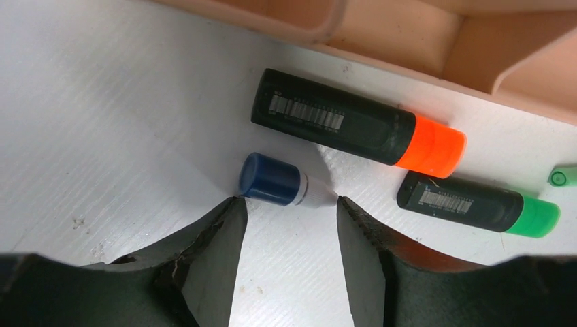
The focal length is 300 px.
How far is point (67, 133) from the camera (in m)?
0.122
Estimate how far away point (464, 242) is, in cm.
19.4
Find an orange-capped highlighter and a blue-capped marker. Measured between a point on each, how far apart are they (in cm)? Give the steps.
Orange-capped highlighter: pixel (303, 108), depth ≈ 12.4 cm
Blue-capped marker: pixel (273, 182), depth ≈ 13.1 cm
Offset across the image ≈ 3.4 cm
Depth offset = 13.1 − 12.4 = 0.7 cm
Straight-line distance = √(offset across the image² + depth offset²) = √(3.4² + 0.7²) = 3.5 cm
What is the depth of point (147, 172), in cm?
13.5
